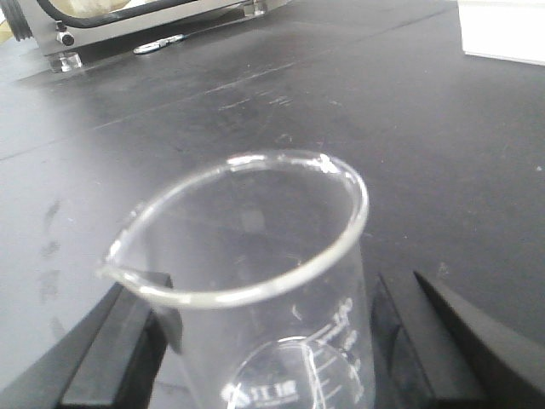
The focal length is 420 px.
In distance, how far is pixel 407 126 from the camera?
0.307 m

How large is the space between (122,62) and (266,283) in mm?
664

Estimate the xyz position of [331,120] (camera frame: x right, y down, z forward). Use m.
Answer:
(0.049, -0.056, 0.343)

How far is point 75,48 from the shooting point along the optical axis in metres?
0.685

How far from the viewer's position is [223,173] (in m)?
0.272

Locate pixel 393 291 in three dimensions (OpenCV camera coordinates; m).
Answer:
(0.028, 0.023, 0.097)

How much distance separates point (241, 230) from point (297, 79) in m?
0.266

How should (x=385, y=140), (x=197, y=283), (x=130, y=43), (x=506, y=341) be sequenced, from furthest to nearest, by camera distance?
(x=130, y=43)
(x=385, y=140)
(x=197, y=283)
(x=506, y=341)

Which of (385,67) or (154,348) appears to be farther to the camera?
(385,67)

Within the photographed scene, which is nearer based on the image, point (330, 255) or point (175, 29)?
point (330, 255)

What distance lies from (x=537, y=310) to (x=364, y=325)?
2.73 inches

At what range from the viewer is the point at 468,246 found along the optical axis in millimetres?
189

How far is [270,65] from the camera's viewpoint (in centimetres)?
50.9

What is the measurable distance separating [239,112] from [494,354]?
34.8 cm

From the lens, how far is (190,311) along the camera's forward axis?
9.2cm

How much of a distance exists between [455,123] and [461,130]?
0.039 feet

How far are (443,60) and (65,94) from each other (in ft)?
1.546

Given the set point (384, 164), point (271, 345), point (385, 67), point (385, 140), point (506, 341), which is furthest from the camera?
point (385, 67)

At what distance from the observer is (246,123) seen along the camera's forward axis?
370 mm

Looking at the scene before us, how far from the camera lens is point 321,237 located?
207mm

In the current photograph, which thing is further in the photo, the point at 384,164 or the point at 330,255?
the point at 384,164

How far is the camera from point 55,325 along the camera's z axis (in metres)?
0.191

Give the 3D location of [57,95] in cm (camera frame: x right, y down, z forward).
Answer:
(-28.8, -12.6, 56.9)
